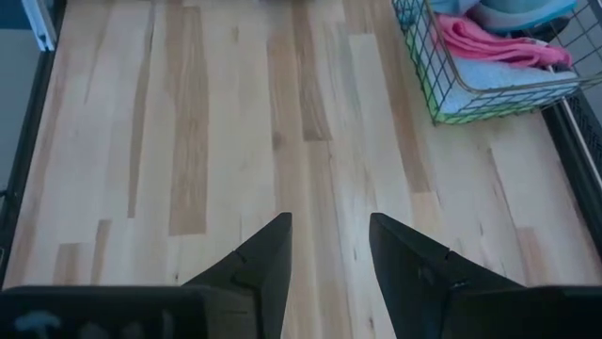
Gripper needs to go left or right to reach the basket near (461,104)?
right
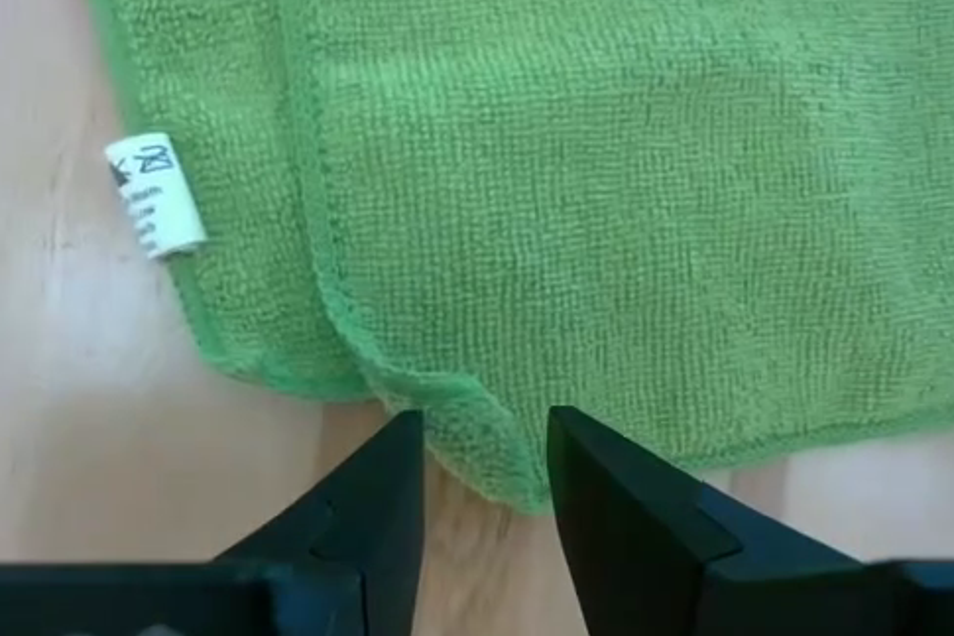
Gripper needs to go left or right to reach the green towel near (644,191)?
right
